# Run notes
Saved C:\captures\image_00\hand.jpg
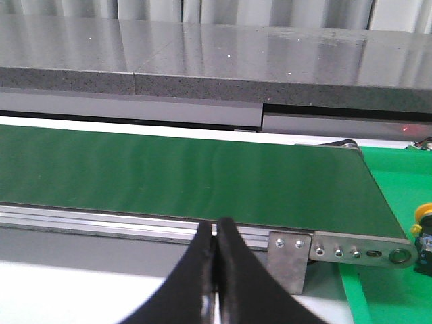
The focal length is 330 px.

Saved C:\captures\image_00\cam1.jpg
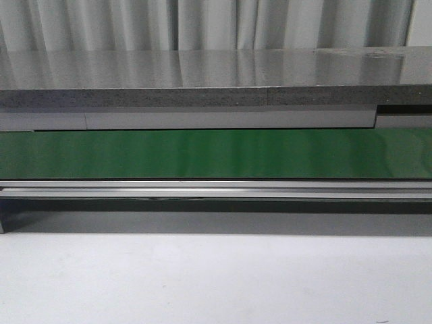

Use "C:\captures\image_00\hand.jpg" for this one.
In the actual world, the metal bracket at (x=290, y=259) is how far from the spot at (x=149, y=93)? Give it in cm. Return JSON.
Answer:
{"result_cm": 39.2}
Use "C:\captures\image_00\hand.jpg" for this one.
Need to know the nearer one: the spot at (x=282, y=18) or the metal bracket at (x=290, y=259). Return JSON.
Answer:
{"result": "metal bracket at (x=290, y=259)"}
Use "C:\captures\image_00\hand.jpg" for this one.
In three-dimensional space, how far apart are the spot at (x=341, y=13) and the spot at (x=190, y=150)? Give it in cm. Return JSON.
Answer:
{"result_cm": 89.9}
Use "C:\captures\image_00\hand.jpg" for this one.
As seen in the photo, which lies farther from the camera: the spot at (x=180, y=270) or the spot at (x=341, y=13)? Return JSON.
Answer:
{"result": "spot at (x=341, y=13)"}
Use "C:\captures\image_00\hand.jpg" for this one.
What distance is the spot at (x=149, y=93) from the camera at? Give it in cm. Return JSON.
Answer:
{"result_cm": 57.0}
